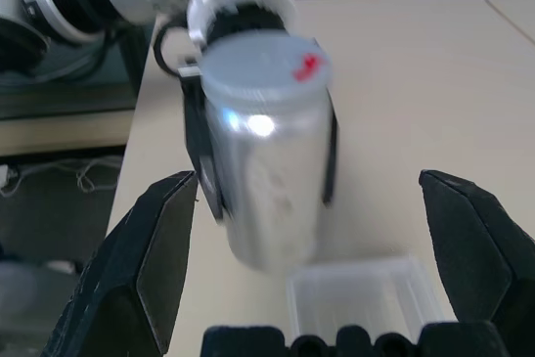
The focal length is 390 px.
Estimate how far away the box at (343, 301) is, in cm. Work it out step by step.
True span: about 11.1 cm
Edges: (289, 304), (436, 297)
Span in the image = sqrt((436 - 289)^2 + (304 - 297)^2) = 147 px
Depth = focal length * true span / span in the image = 390 * 11.1 / 147 = 29.4 cm
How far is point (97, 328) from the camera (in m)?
0.072
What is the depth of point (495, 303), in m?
0.079
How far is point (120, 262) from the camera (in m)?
0.083
